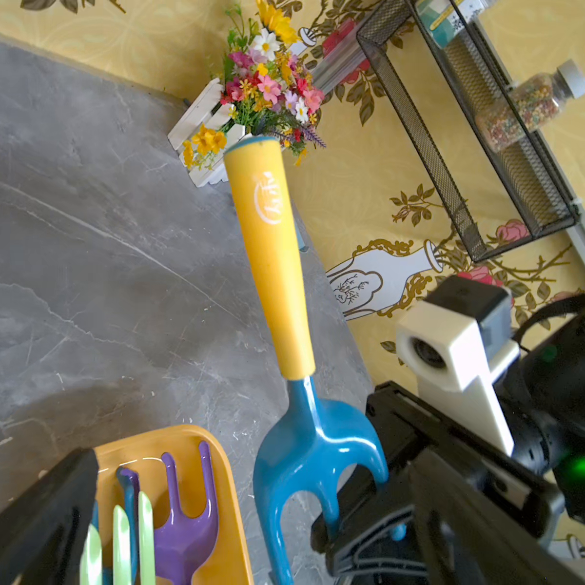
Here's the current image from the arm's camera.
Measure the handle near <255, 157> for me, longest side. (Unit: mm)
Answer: 98mm.
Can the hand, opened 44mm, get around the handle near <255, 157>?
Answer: Yes.
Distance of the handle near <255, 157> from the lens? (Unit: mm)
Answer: 127mm.
